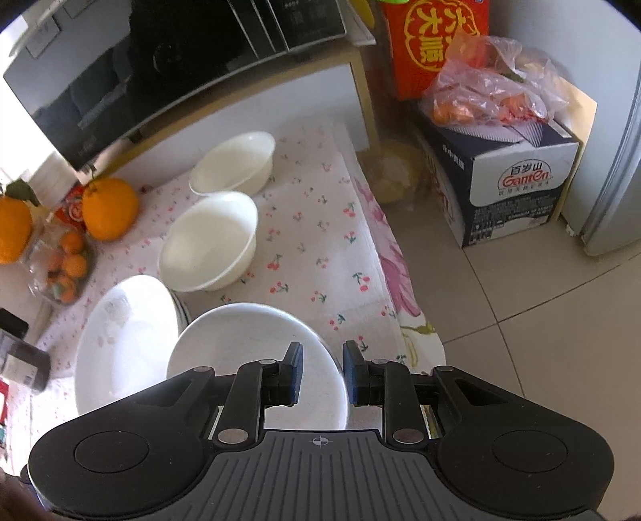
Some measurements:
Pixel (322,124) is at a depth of 0.373 metres.
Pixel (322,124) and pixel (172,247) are 0.253 metres apart.
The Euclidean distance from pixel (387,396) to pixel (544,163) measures 0.534 metres.
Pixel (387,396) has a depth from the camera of 0.073 metres.
